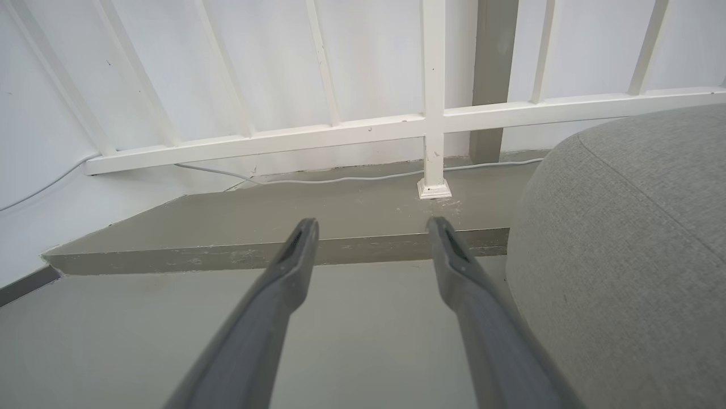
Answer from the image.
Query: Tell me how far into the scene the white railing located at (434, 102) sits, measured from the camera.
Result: 52.6 cm
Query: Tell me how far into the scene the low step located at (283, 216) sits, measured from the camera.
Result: 66.1 cm
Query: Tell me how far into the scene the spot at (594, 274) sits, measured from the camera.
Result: 20.4 cm
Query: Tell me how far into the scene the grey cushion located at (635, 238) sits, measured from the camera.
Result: 18.0 cm
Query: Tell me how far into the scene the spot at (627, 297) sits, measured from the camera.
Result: 17.4 cm
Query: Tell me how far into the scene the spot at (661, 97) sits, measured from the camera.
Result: 47.8 cm
